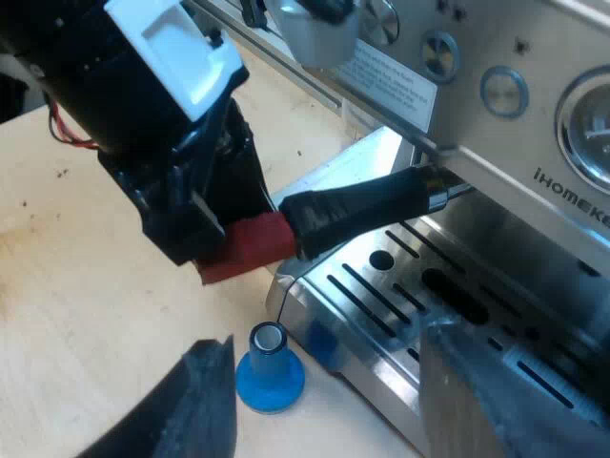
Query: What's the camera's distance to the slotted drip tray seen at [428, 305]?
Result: 413 millimeters.
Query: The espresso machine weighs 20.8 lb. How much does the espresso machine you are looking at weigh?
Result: 20.8 lb
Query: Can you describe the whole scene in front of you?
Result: A stainless steel espresso machine stands on a pale wooden surface, with a black handle sticking out from it above a slotted drip tray. A black robot arm with a red part at its end reaches toward that handle. A small blue object with a round base and a metallic top stands on the surface beside the machine, and blurry dark fingers show at the bottom edge of the view.
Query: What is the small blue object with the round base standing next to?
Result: The espresso machine
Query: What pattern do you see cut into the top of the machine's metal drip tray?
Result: It has rows of long, narrow slots along with some rounded holes.
